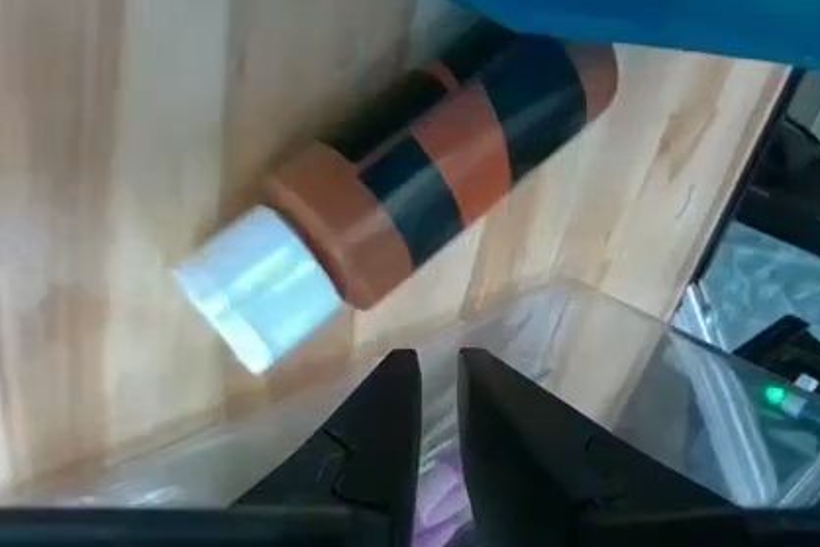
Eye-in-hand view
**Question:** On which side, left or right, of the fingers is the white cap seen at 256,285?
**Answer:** Left.

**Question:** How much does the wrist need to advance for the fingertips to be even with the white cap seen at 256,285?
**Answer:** 1.1 cm.

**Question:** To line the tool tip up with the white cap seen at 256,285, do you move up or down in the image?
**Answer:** Up.

